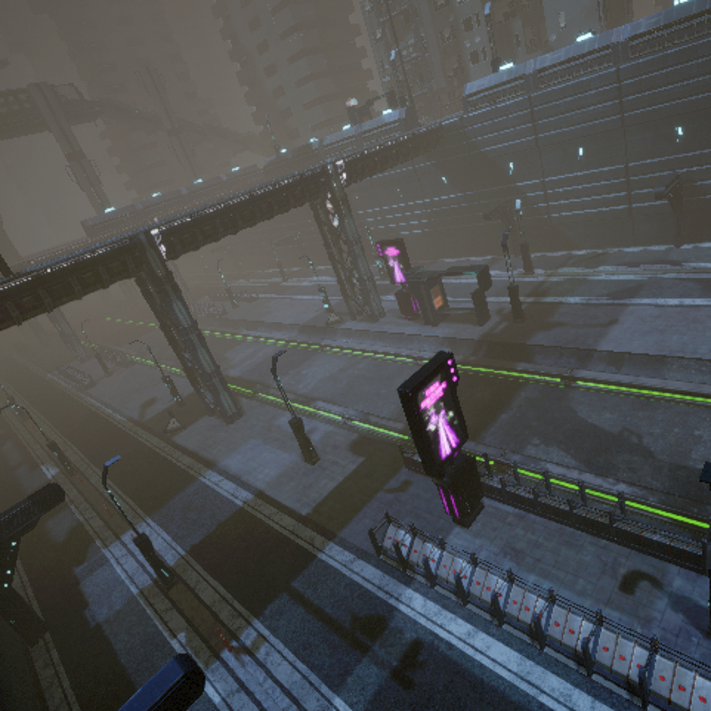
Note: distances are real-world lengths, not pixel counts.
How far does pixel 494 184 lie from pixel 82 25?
7308 cm

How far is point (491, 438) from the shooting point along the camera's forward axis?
21.8 m

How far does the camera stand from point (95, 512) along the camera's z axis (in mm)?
25728

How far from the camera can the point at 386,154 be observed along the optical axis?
35920mm

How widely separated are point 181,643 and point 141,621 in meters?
2.45

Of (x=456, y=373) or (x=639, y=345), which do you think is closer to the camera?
(x=456, y=373)

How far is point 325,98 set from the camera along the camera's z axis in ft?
222

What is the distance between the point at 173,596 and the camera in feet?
60.1

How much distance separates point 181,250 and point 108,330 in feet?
181

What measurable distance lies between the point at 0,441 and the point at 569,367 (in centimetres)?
4395

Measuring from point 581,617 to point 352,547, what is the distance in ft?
26.5

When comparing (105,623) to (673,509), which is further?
(105,623)

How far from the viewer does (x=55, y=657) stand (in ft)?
58.2

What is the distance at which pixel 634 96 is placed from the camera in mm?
28624

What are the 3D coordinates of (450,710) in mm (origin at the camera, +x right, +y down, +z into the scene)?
(2353, 8689, 11719)

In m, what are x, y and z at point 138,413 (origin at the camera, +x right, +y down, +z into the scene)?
(-16.04, 4.22, 36.19)

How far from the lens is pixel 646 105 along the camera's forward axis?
28.4 metres

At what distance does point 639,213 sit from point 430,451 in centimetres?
2770

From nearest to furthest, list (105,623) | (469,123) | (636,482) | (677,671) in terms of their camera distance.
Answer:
(677,671) < (636,482) < (105,623) < (469,123)

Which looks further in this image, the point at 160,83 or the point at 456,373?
the point at 160,83

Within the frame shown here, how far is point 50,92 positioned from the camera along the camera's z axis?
194 feet

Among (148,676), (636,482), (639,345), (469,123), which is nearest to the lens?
(148,676)

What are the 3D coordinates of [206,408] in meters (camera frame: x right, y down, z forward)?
(-9.49, 3.37, 31.03)
